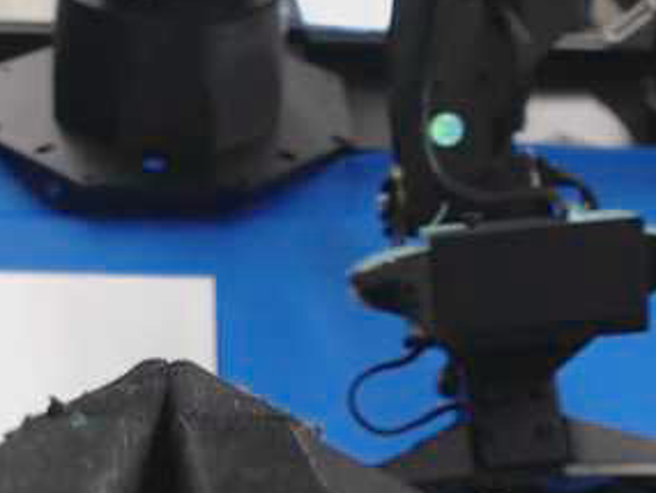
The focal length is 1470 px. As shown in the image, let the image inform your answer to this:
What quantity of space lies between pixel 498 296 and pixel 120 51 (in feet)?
1.205

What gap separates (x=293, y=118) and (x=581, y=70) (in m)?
0.226

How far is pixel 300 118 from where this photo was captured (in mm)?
793

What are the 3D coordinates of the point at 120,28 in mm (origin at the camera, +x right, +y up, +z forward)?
(-98, 104, 700)

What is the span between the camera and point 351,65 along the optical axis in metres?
0.906

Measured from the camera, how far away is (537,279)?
0.384 meters

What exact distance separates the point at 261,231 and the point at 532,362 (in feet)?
1.070

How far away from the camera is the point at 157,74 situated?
2.331 feet

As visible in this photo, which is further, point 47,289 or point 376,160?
point 376,160

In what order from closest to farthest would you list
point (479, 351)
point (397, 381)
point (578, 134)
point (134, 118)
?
point (479, 351) → point (397, 381) → point (134, 118) → point (578, 134)

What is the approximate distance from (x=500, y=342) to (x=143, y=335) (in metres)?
0.265

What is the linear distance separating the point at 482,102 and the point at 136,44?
21.6 centimetres

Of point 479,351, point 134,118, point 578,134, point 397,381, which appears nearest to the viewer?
point 479,351

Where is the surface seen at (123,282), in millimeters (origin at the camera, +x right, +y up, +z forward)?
(-92, -16, 660)

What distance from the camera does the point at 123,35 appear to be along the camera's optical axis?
70.1 cm

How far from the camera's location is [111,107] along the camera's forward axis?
0.725m

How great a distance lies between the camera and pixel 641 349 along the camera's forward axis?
0.653 metres

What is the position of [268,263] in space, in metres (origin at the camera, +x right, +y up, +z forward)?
(-0.028, -0.008, 0.687)

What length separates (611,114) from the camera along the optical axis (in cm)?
88.6

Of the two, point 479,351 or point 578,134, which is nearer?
point 479,351

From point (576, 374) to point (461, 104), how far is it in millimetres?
146

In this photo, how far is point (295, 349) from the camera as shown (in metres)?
0.627

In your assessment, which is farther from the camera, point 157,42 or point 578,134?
point 578,134
